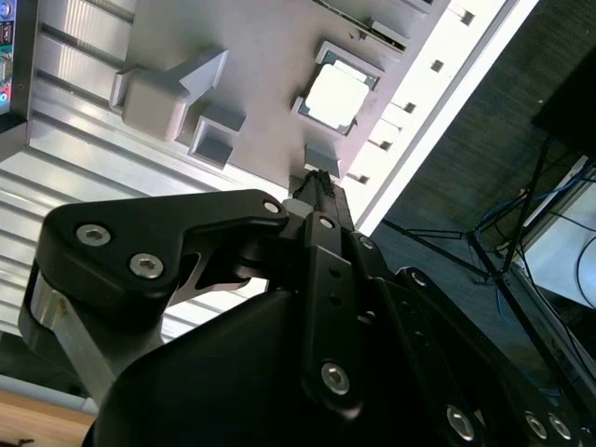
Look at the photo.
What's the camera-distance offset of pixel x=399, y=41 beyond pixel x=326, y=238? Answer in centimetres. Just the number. 15.8
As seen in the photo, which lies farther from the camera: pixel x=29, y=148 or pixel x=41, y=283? pixel x=29, y=148
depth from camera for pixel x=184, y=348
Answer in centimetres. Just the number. 6.6
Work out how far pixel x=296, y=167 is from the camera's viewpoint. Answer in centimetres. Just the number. 35.6
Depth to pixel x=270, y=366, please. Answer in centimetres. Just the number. 7.0
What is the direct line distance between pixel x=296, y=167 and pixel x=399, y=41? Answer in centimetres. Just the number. 14.0
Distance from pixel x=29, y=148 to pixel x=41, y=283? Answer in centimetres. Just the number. 36.0
